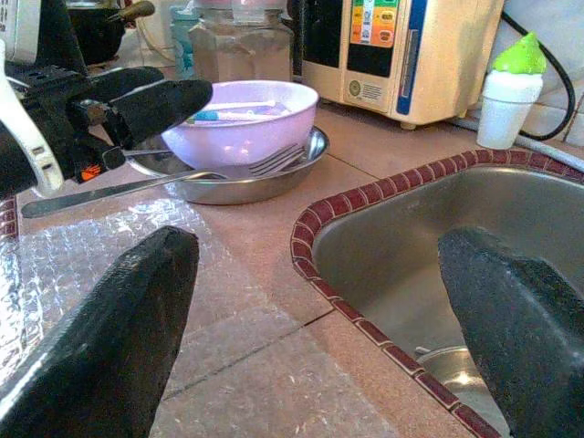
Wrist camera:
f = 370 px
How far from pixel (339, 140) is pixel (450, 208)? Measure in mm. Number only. 142
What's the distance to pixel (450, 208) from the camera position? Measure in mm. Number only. 395
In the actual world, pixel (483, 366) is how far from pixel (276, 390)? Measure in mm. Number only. 94
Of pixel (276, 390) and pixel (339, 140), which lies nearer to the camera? pixel (276, 390)
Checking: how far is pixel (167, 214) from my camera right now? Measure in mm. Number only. 274
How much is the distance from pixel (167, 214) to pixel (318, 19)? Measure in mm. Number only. 356
